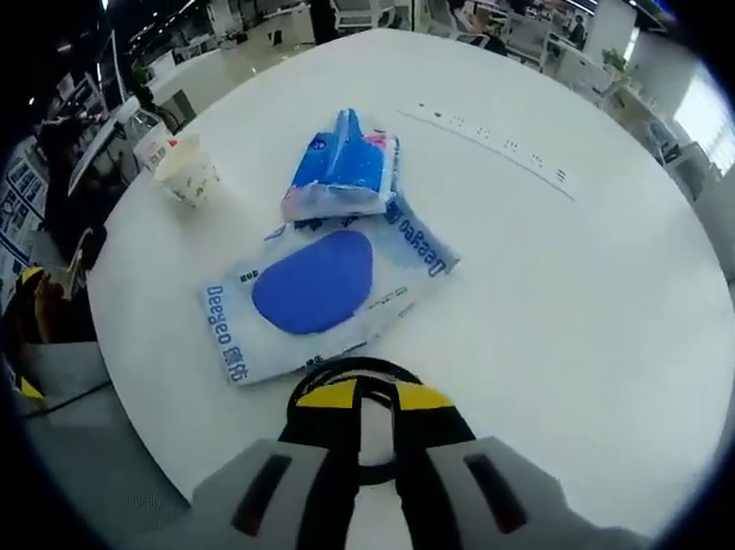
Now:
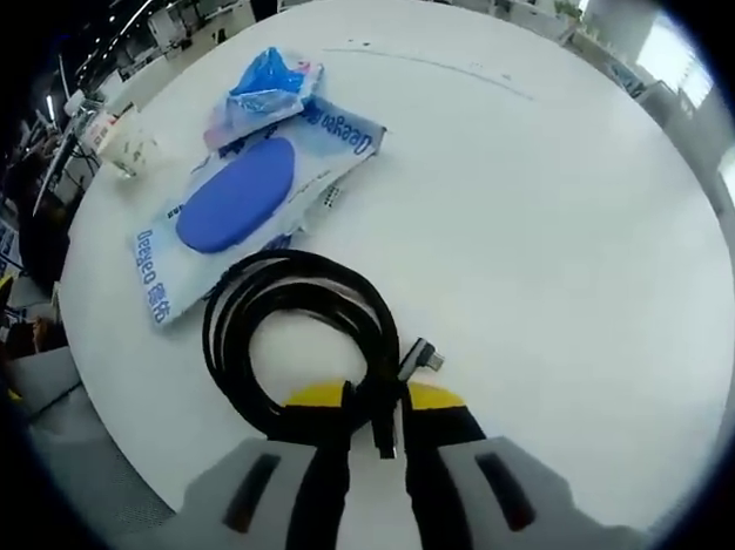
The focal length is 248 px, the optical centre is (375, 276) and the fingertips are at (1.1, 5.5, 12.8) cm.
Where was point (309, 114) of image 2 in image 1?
[389, 214]
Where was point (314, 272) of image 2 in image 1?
[385, 373]
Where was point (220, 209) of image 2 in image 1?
[301, 296]
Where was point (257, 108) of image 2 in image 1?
[341, 198]
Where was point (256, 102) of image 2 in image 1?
[341, 192]
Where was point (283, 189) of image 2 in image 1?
[362, 293]
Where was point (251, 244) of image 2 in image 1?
[331, 336]
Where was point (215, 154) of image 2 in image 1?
[290, 225]
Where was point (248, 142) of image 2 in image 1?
[326, 224]
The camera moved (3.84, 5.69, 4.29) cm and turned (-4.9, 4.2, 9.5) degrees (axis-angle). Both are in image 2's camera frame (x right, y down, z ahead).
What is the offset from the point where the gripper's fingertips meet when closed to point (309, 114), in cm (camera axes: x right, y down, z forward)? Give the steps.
Same point in image 1: (389, 214)
Lens distortion: too large to triangulate
Depth by eye ≈ 16.9 cm
Right of the camera ≈ -5.5 cm
Down from the camera ≈ -13.5 cm
Offset = (right, down, depth) - fingertips = (-5.5, -13.5, 16.9) - (1.1, 5.5, 12.8) = (-6.6, -19.0, 4.1) cm
Between the fingers? no
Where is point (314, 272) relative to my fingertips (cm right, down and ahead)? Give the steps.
Same point in image 1: (385, 373)
Lens distortion: too large to triangulate
Depth by eye ≈ 13.4 cm
Right of the camera = (x - centre x) × depth / focal length = (314 - 375) × 13.4 / 248 = -3.3 cm
Down from the camera = (y - centre y) × depth / focal length = (272 - 276) × 13.4 / 248 = -0.2 cm
Offset = (right, down, depth) - fingertips = (-3.3, -0.2, 13.4) - (1.1, 5.5, 12.8) = (-4.4, -5.7, 0.6) cm
Between the fingers? no
